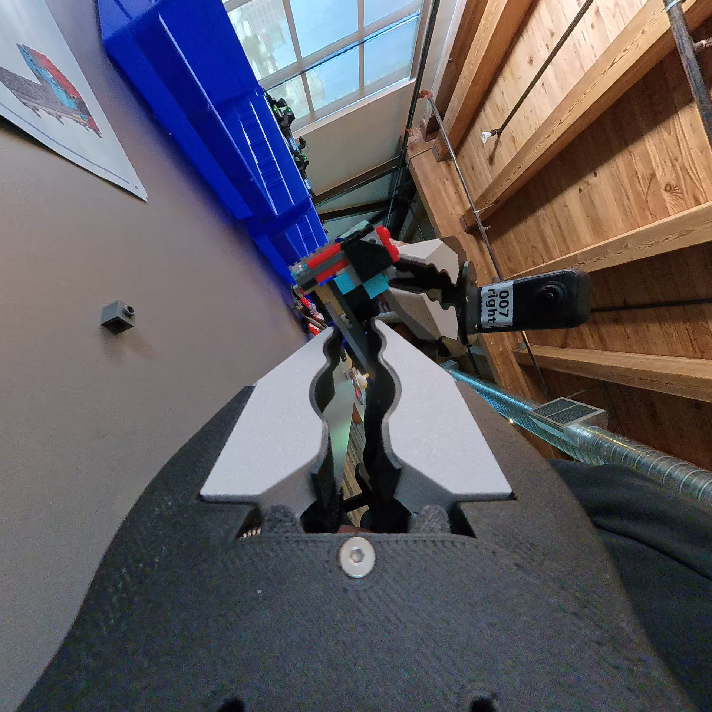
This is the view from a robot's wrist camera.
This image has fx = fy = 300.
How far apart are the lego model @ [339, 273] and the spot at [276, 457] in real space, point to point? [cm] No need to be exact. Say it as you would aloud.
eight centimetres

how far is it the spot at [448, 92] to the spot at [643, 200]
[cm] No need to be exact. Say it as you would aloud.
three hundred two centimetres

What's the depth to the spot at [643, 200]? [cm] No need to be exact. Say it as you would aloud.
two hundred forty-seven centimetres

